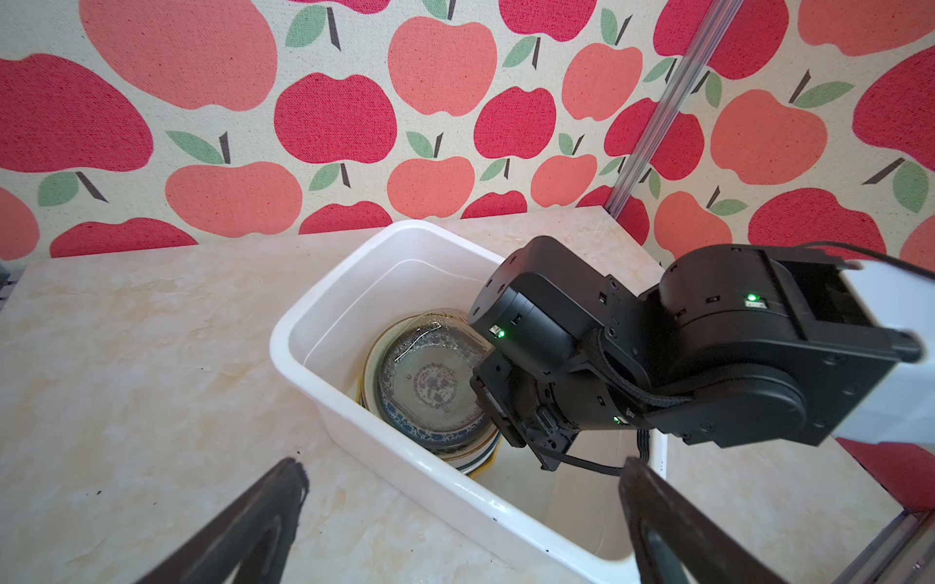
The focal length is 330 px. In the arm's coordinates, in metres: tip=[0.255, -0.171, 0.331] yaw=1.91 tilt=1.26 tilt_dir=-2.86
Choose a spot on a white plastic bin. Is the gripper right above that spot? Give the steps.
White plastic bin: at (443, 272)
Spot straight below the gripper: below the picture
Error right in the picture ~ 0.013 m
Error up in the picture ~ 0.283 m
Picture right, in the arm's axes = (cos(yaw), sin(yaw)) = (cos(1.91), sin(1.91)) = (-0.333, 0.943)
Picture up, in the arm's axes = (-sin(yaw), cos(yaw)) = (-0.943, -0.333)
Move = error right * picture right + error up * picture up = 0.013 * (-0.333, 0.943) + 0.283 * (-0.943, -0.333) = (-0.271, -0.082) m
Goal = tip + move = (0.255, -0.171) + (-0.271, -0.082) = (-0.016, -0.253) m
Distance to move = sqrt((-0.271)**2 + (-0.082)**2) = 0.283 m
Lined up (within 0.02 m)? 0.283 >= 0.02, so no
